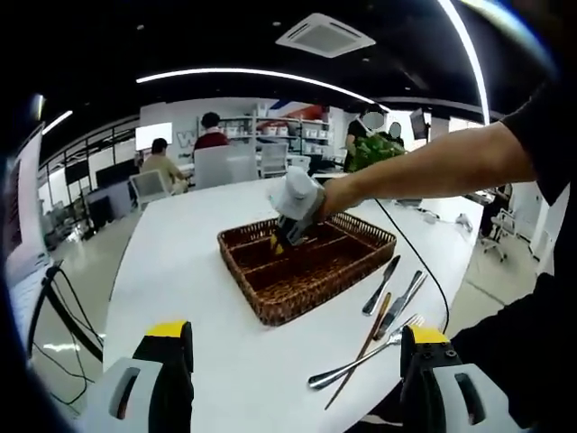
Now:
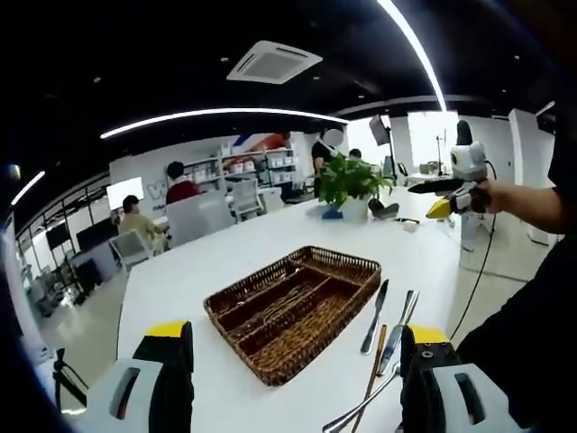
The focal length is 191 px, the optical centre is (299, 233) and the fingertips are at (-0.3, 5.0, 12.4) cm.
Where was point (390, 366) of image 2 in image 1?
[387, 333]
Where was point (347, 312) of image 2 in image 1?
[357, 270]
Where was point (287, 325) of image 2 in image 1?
[295, 270]
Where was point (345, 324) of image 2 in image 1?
[352, 283]
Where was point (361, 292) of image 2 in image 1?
[373, 256]
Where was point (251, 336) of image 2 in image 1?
[258, 269]
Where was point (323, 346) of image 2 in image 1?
[327, 297]
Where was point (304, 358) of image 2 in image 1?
[306, 303]
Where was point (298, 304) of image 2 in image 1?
[311, 251]
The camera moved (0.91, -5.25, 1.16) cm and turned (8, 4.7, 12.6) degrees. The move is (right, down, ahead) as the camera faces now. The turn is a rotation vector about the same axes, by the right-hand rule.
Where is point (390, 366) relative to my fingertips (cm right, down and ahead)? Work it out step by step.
In image 1: (387, 333)
Lens distortion: too large to triangulate
Depth ≈ 21.7 cm
Right of the camera ≈ 14.0 cm
Down from the camera ≈ 20.5 cm
From the fingertips = (right, down, depth) − fingertips = (14.0, 20.5, 21.7) − (-0.3, 5.0, 12.4) = (14.3, 15.5, 9.3) cm
Would closing now pinch that exact spot? no
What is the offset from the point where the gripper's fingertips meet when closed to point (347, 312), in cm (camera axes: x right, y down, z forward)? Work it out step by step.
In image 1: (357, 270)
Lens distortion: too large to triangulate
Depth ≈ 31.9 cm
Right of the camera ≈ 8.8 cm
Down from the camera ≈ 14.3 cm
From the fingertips = (right, down, depth) − fingertips = (8.8, 14.3, 31.9) − (-0.3, 5.0, 12.4) = (9.1, 9.3, 19.5) cm
Would closing now pinch that exact spot? no
